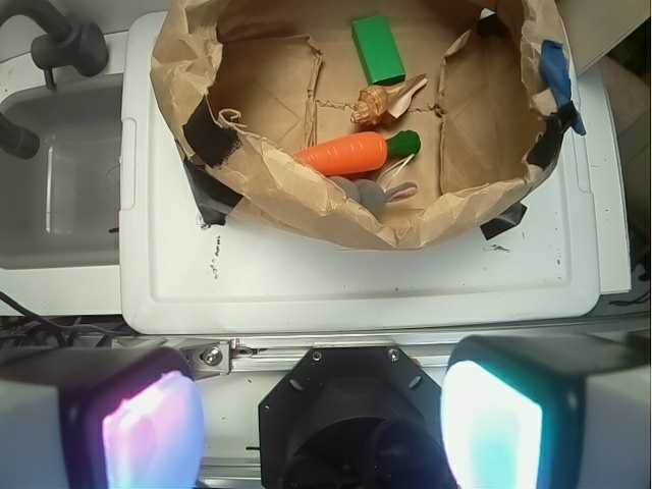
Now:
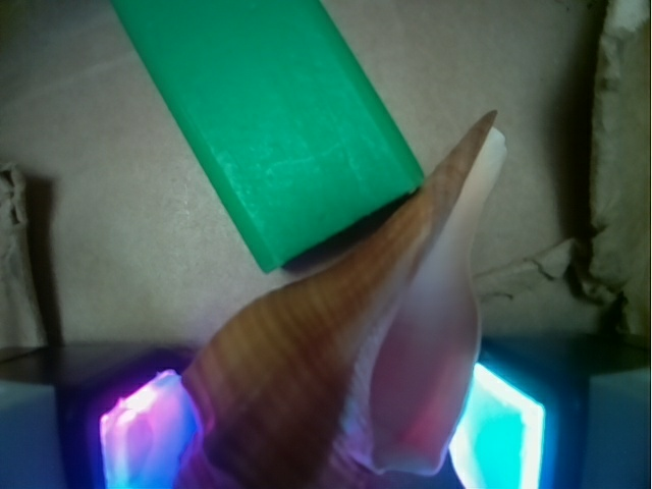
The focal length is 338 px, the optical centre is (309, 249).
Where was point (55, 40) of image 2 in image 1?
[332, 30]
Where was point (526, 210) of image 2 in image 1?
[428, 94]
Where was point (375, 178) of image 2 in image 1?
[396, 73]
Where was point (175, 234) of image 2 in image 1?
[350, 80]
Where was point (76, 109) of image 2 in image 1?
[333, 48]
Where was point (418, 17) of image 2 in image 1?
[415, 49]
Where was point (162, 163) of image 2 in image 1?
[351, 65]
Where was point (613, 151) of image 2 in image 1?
[443, 78]
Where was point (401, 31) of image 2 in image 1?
[411, 51]
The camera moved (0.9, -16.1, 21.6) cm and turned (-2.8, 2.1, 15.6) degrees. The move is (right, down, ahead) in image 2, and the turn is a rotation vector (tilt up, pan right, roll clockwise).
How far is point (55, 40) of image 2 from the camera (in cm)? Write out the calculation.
Same point in image 1: (332, 30)
Lens distortion: too large to triangulate
Estimated depth ~ 6.5 cm
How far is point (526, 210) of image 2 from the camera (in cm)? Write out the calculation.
Same point in image 1: (428, 94)
Lens distortion: too large to triangulate
Estimated depth ~ 6.3 cm
